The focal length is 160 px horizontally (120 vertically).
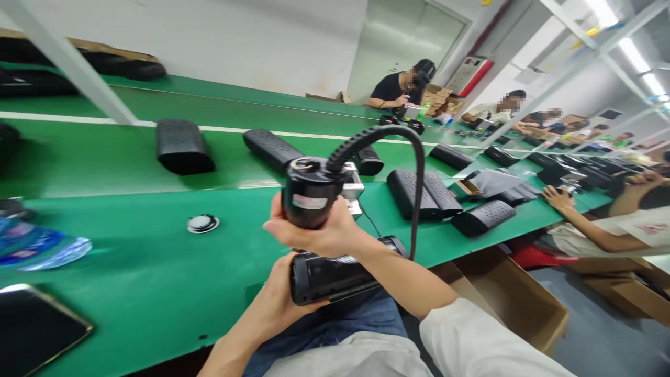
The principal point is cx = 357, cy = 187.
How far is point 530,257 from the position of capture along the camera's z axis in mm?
1263

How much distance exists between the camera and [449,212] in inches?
22.09

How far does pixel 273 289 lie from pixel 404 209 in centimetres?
42.4

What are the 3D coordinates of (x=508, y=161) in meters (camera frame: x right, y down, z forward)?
(1.197, -0.277, 1.302)

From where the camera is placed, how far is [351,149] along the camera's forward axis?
3.53 inches

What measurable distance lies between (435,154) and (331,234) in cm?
102.7

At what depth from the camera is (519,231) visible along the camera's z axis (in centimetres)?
68.5

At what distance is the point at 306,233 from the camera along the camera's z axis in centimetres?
14.5

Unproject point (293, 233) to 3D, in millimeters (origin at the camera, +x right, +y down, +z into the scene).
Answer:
(-55, 52, 141)

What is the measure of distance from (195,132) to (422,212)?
30.20 inches

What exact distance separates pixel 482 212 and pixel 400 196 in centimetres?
28.4

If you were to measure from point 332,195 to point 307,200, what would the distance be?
0.065 ft

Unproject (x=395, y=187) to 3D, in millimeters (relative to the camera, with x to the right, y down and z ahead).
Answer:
(135, -4, 580)

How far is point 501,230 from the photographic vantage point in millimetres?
645

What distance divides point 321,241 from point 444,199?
1.654 ft

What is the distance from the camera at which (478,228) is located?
0.54m

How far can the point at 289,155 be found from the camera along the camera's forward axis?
500mm

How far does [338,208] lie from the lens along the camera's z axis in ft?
0.55
